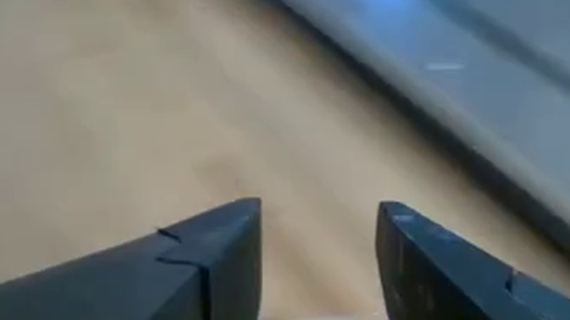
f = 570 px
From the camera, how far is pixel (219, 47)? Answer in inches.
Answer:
The camera is 18.1 inches from pixel (219, 47).
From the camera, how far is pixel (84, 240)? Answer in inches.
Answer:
That's 13.1 inches.
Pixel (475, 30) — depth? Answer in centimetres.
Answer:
195.6 centimetres, roughly.
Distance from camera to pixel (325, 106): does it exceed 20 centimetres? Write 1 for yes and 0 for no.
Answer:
1
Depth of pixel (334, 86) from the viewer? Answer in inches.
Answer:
Approximately 17.2 inches.
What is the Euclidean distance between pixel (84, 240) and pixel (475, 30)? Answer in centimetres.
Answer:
I'd say 186.9 centimetres.
